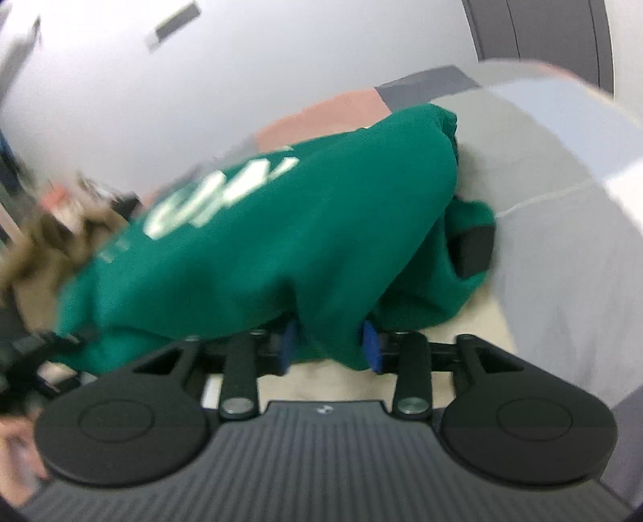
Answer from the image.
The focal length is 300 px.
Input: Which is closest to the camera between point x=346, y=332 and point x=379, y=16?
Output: point x=346, y=332
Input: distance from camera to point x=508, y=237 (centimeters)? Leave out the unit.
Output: 21.0
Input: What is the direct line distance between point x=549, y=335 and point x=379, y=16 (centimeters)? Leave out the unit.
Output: 157.9
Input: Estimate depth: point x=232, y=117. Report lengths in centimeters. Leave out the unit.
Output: 145.6
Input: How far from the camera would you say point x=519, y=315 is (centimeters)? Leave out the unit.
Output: 16.8
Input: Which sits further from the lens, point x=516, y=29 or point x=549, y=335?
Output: point x=516, y=29
